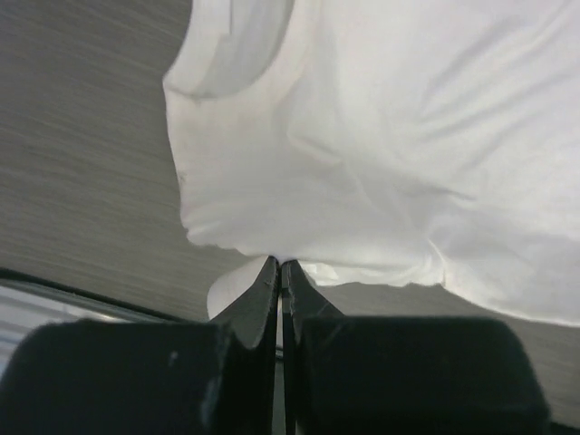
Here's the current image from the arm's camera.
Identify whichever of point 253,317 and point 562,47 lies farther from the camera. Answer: Point 562,47
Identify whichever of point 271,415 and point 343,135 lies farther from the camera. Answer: Point 343,135
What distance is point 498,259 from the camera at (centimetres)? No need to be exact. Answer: 38 cm
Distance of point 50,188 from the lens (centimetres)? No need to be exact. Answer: 34 cm
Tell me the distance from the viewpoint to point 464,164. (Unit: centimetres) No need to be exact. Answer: 35 cm
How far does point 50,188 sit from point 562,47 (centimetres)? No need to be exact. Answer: 50 cm
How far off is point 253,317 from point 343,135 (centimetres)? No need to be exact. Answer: 28 cm
